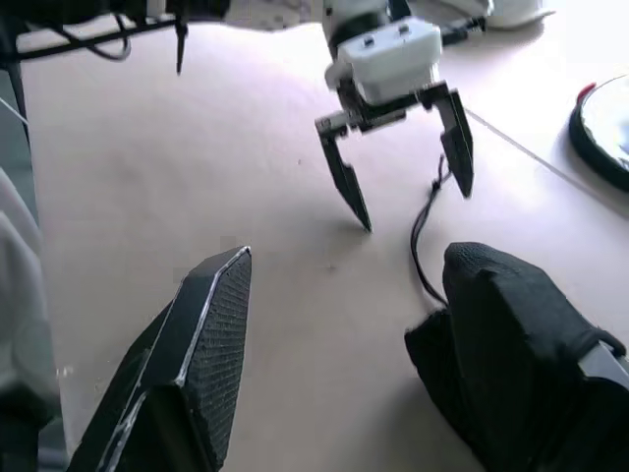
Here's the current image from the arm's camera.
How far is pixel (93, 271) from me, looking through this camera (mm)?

It's 290 mm away.

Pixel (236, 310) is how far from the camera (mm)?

Its depth is about 85 mm.

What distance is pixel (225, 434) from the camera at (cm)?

The depth is 7.3 cm.

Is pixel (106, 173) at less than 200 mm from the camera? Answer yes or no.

no

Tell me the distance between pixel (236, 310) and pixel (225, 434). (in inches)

Approximately 0.9 in.

